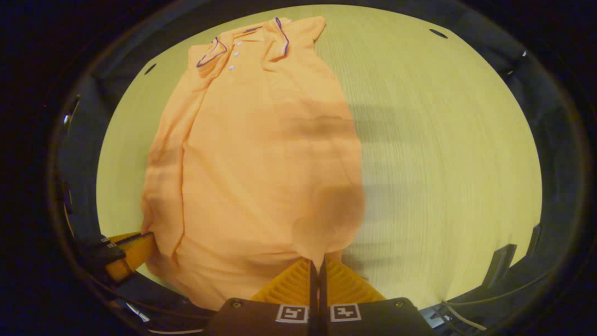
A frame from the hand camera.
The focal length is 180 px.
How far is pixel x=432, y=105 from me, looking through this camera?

152 millimeters

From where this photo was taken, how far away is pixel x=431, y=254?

117 millimeters

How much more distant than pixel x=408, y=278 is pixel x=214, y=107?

71 millimeters

